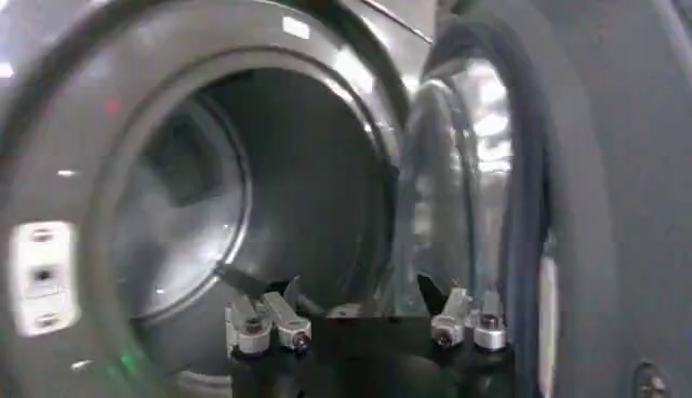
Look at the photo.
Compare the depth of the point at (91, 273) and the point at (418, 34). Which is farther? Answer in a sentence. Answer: The point at (418, 34) is the more distant one.
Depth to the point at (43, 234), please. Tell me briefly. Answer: Depth: 26.2 centimeters.
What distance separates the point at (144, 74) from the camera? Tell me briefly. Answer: Approximately 29.4 centimeters.
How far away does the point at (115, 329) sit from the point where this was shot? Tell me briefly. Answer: Close to 30.3 centimeters.
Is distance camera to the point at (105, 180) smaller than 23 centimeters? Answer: Nope
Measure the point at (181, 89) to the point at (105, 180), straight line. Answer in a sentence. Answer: The distance is about 10.3 centimeters.
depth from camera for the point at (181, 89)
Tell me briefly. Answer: About 32.4 centimeters from the camera.
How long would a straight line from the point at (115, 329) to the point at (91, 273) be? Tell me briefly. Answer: Around 5.4 centimeters.
